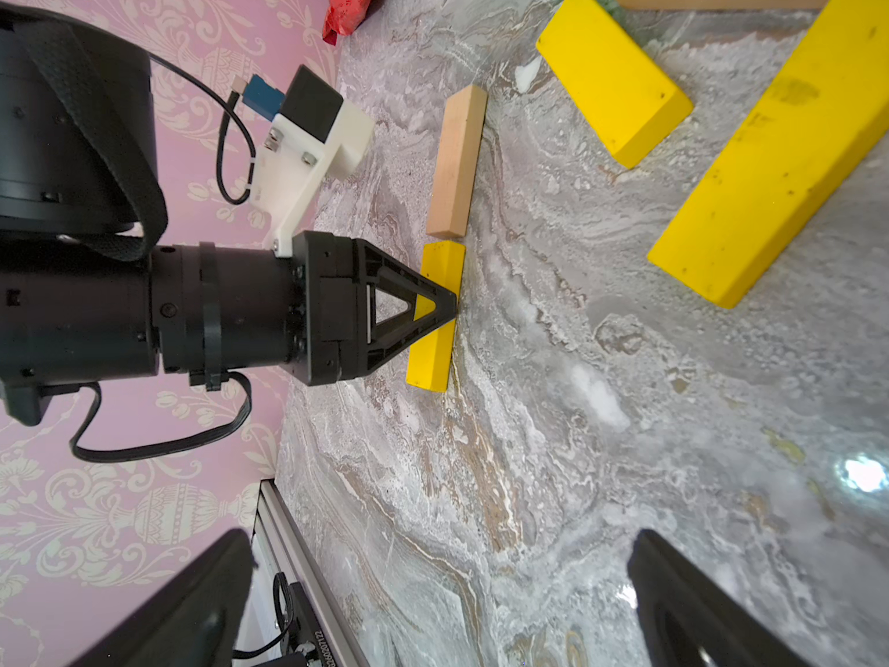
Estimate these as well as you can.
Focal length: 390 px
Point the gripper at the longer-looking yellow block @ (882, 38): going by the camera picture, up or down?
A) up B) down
A)
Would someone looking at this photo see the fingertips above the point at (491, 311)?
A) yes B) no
B)
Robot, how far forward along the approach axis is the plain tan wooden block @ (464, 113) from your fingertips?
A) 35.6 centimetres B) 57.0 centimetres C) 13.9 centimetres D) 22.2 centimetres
D)
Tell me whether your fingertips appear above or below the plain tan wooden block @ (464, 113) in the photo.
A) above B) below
B)
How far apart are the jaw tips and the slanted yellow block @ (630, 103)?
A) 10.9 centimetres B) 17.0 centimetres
B)
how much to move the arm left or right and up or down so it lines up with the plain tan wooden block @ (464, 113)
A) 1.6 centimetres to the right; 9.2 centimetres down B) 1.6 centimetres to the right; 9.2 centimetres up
B)
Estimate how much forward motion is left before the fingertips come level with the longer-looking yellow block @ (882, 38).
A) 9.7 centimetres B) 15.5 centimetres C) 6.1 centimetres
C)
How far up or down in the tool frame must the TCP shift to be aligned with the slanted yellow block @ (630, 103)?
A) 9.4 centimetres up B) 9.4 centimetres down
A)
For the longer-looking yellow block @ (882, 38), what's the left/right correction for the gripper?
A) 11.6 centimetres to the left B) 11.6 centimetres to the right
B)
